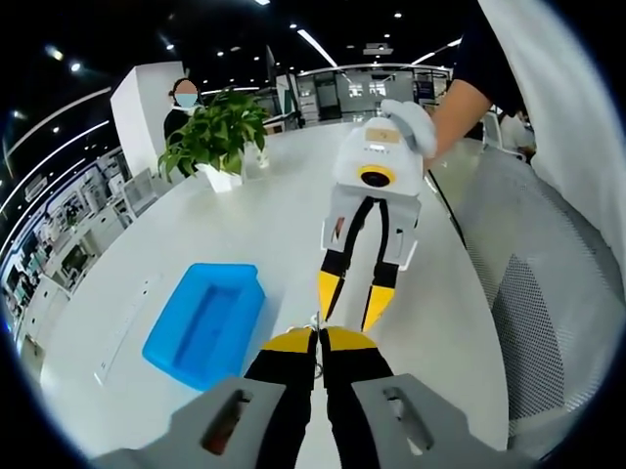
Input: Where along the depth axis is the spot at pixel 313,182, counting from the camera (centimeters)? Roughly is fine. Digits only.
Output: 56
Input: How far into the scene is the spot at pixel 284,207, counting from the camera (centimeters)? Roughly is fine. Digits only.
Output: 47
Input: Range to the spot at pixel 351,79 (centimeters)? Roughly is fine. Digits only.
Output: 458
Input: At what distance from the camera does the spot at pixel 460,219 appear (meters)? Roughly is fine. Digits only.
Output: 0.32
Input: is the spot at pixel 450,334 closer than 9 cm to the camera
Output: No.
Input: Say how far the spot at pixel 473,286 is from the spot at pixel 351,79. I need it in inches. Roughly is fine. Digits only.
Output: 249
